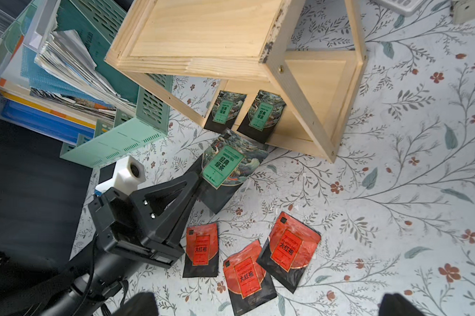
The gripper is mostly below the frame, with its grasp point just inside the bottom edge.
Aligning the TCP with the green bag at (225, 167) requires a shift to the left.
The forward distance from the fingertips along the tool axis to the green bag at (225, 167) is 7.4 in.
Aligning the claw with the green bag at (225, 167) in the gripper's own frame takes 2.1 in to the left and 1.4 in down.
